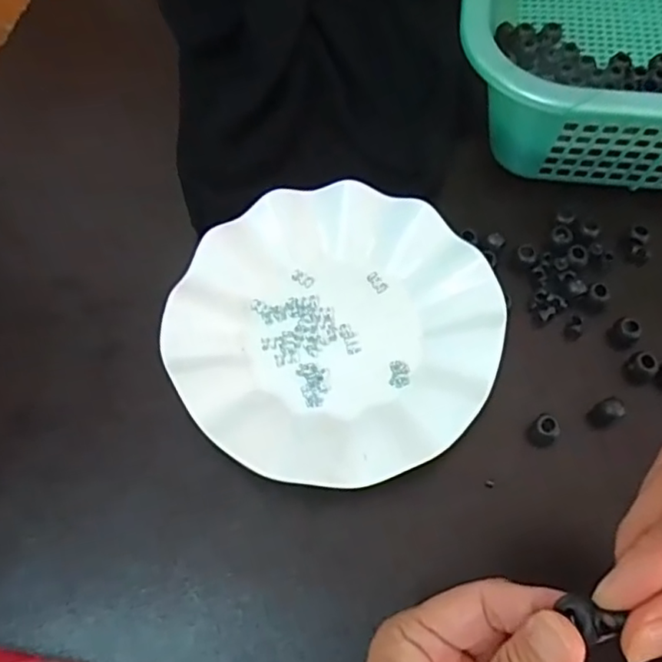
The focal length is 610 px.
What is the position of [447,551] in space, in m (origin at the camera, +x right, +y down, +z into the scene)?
(0.060, 0.114, 0.316)

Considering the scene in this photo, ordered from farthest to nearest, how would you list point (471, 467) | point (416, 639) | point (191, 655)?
1. point (471, 467)
2. point (191, 655)
3. point (416, 639)

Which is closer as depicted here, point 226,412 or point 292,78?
point 226,412

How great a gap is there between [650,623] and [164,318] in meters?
0.272

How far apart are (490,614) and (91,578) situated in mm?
201

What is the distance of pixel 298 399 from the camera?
344mm

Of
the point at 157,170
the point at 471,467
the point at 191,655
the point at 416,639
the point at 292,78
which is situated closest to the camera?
the point at 416,639

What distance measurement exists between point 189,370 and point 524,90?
0.234 meters

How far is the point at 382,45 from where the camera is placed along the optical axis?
1.251 feet

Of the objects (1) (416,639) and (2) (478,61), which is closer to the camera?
(1) (416,639)

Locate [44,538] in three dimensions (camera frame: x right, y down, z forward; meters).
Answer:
(-0.150, 0.109, 0.319)

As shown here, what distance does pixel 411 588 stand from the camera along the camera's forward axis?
31.2cm

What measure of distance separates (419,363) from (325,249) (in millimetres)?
95

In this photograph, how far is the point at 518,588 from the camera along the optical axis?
8.90 inches

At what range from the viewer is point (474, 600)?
23.0 cm

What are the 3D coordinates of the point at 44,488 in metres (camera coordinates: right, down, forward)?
(-0.157, 0.086, 0.333)

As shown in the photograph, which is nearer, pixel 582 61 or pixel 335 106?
pixel 335 106

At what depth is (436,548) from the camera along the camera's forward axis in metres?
0.317

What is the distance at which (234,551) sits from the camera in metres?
0.317

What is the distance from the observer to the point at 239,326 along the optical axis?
36.5 centimetres

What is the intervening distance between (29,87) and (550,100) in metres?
0.386

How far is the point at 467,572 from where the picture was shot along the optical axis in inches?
12.26

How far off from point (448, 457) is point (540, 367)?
82 millimetres
